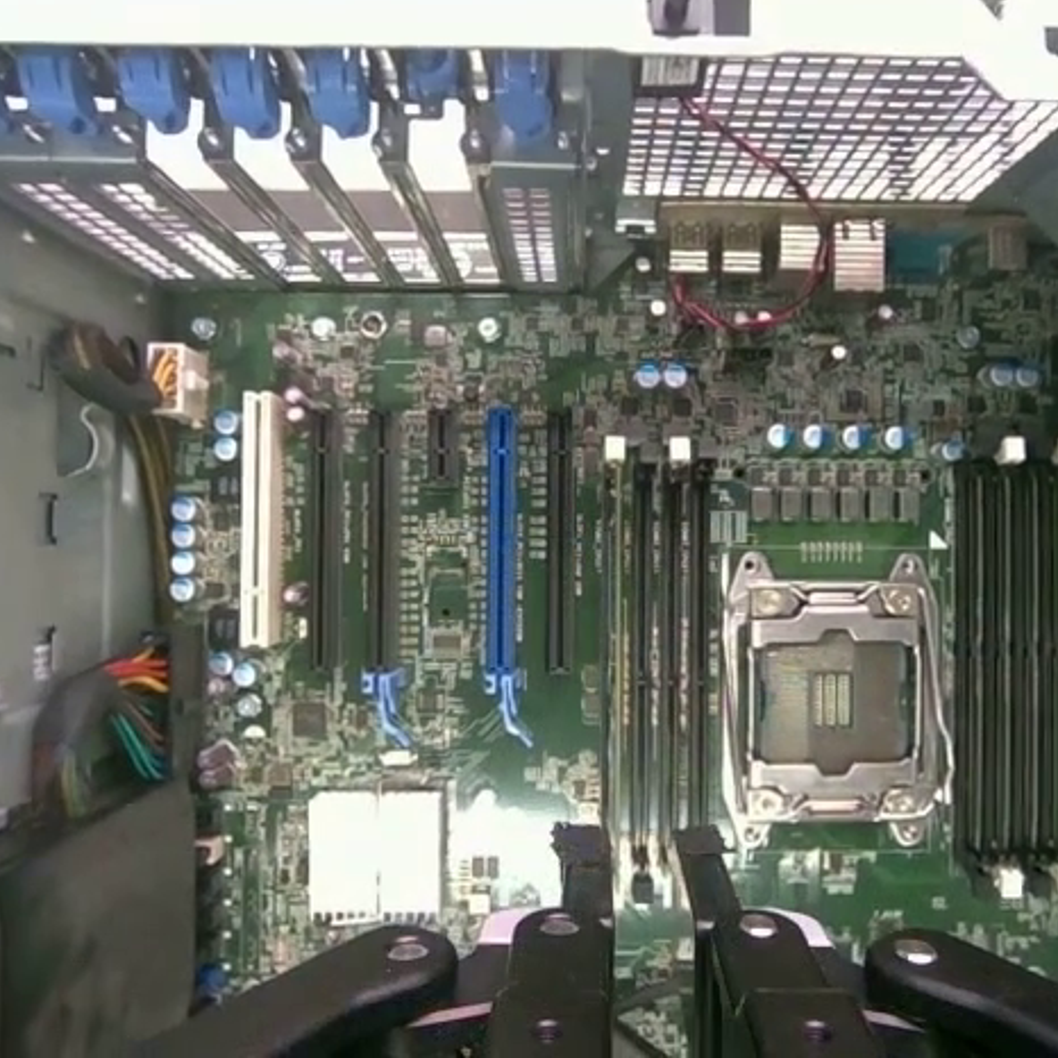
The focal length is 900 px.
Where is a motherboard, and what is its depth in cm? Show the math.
Location: (532, 564)
Endpoints: (622, 274), (633, 986)
Size in the image = √((633 - 622)² + (986 - 274)²) = 712 px
Physical size ≈ 25.6 cm
Depth = focal length · physical size / size in the image = 900 · 25.6 / 712 = 32.4 cm
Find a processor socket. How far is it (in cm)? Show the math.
Location: (834, 729)
Endpoints: (830, 581), (839, 817)
Size in the image = √((839 - 830)² + (817 - 581)²) = 236 px
Physical size ≈ 8.4 cm
Depth = focal length · physical size / size in the image = 900 · 8.4 / 236 = 32.0 cm
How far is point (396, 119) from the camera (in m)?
0.212
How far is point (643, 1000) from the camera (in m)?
0.317
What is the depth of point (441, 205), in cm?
24.2
